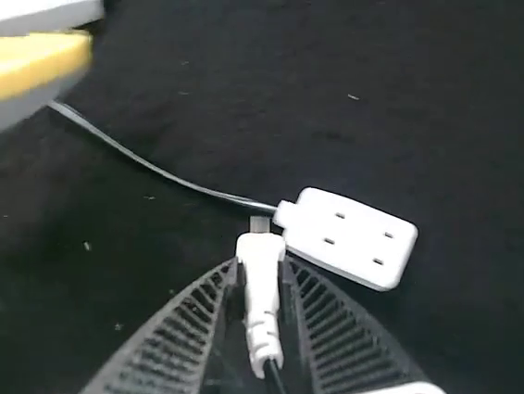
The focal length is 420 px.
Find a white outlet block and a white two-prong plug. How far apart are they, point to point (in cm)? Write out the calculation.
White outlet block: pixel (352, 237), depth ≈ 17.1 cm
White two-prong plug: pixel (258, 283), depth ≈ 12.1 cm
Difference in the image plane ≈ 3.6 cm
Depth difference = 17.1 − 12.1 = 5.0 cm
Straight-line distance = √(difference in the image plane² + depth difference²) = √(3.6² + 5.0²) = 6.2 cm
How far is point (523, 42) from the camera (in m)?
0.22
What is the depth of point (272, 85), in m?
0.21
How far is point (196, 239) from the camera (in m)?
0.19
